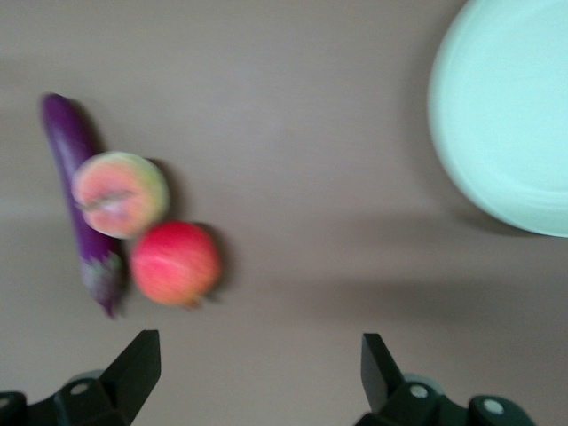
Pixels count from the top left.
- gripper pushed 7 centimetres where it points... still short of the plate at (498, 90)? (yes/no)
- yes
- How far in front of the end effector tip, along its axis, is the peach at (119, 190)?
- Roughly 0.153 metres.
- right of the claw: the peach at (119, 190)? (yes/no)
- no
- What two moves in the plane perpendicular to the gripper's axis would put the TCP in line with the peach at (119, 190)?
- It's 0.137 metres to the left and 0.064 metres up in the gripper's frame.
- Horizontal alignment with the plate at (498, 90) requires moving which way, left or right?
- Easy: right.
